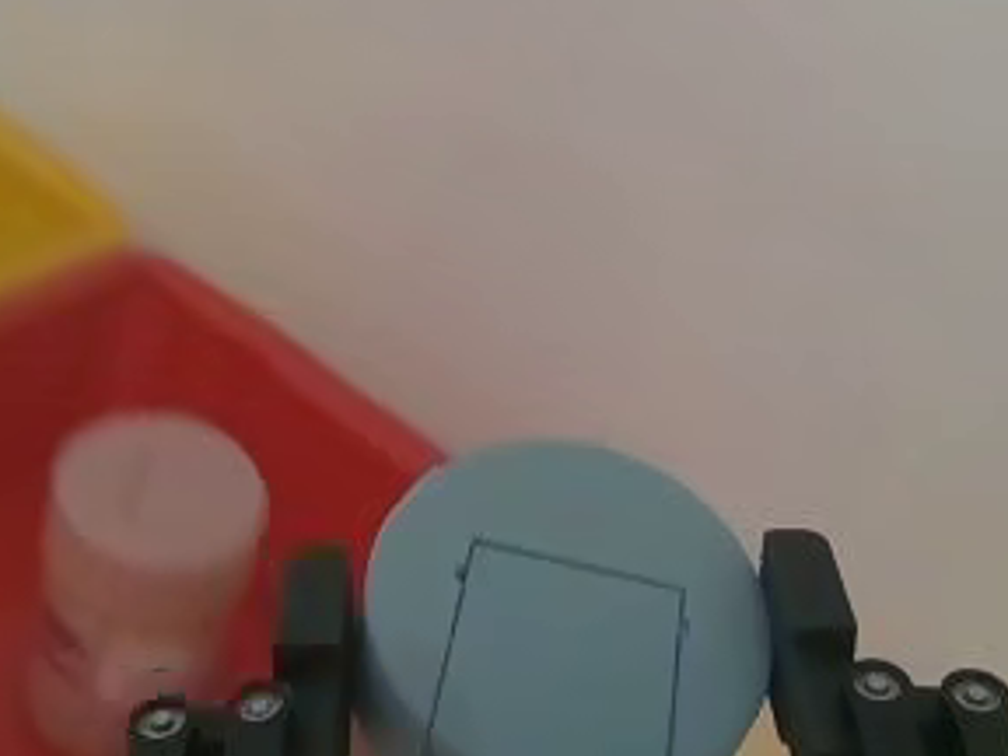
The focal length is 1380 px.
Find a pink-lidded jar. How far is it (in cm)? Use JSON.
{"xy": [155, 526], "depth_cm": 30.5}
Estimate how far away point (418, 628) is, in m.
0.16
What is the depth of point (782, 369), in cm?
37.7
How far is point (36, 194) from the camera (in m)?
0.44
